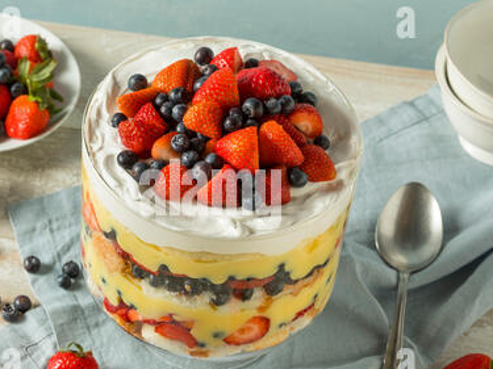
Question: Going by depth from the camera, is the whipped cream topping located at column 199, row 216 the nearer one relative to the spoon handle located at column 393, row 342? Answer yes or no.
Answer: Yes.

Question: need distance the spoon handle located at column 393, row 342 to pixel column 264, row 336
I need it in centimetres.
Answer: That's roughly 13.8 centimetres.

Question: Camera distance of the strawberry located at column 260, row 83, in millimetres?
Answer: It's roughly 800 millimetres from the lens.

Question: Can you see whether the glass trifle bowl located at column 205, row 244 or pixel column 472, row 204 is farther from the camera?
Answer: pixel column 472, row 204

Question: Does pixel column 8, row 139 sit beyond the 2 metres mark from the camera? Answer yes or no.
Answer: No.

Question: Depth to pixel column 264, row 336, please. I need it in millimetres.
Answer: Close to 829 millimetres.

